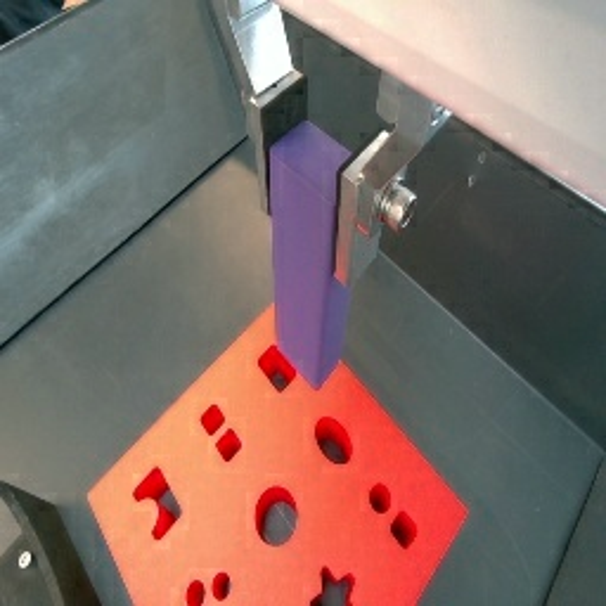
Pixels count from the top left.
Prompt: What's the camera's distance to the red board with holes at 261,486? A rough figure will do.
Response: 310 millimeters.

